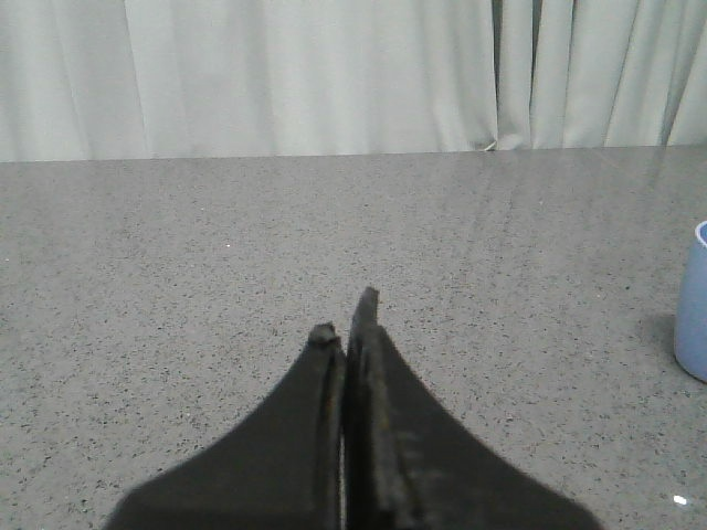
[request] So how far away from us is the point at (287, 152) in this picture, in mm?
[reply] 827 mm.
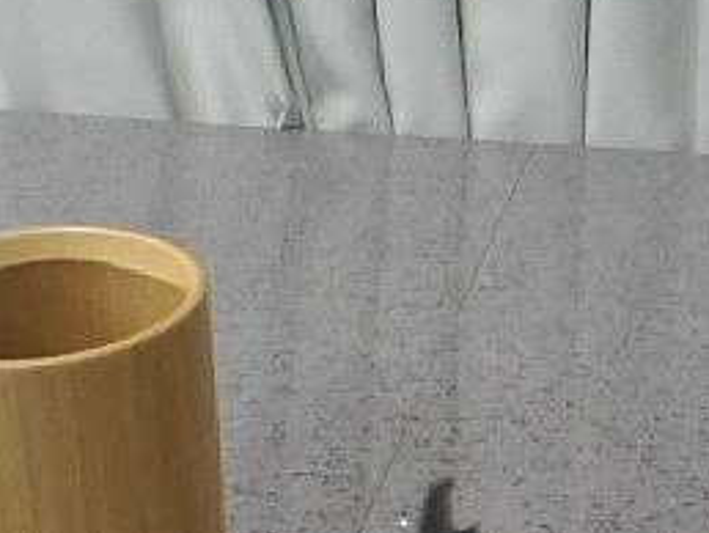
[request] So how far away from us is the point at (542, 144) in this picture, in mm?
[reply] 816 mm.
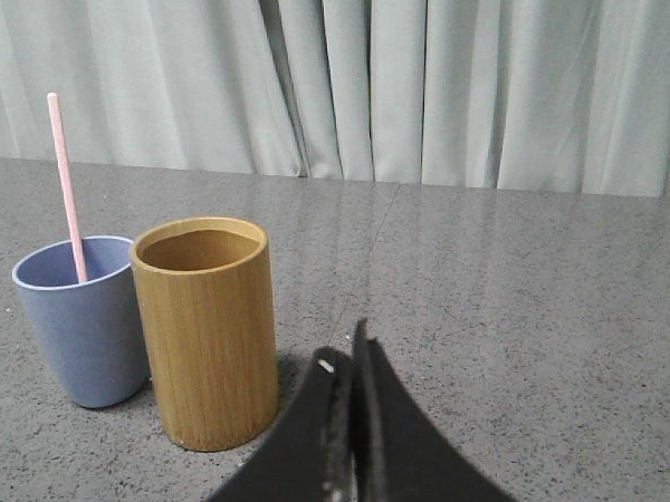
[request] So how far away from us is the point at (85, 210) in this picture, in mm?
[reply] 744 mm.
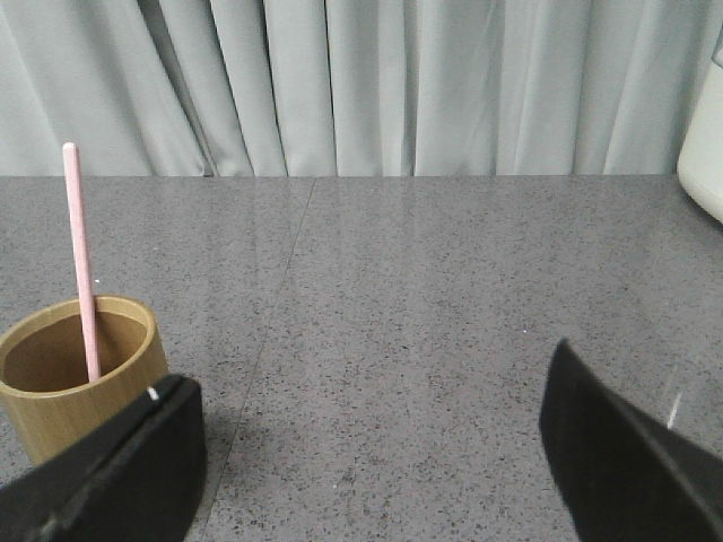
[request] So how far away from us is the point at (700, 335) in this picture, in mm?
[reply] 478 mm.
